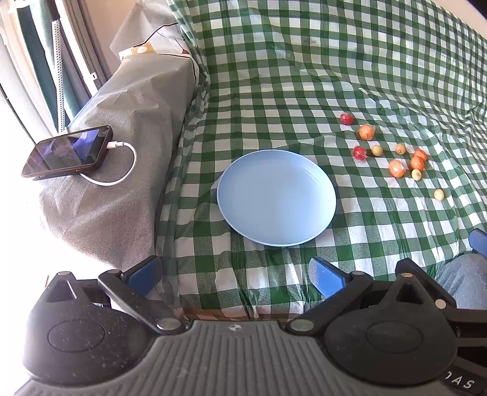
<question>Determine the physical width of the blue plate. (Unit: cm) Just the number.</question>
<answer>19.9</answer>
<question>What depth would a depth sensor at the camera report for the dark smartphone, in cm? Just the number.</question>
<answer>24.2</answer>
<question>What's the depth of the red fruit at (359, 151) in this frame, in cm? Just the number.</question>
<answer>42.2</answer>
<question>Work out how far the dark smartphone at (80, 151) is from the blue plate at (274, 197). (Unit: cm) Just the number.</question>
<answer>31.4</answer>
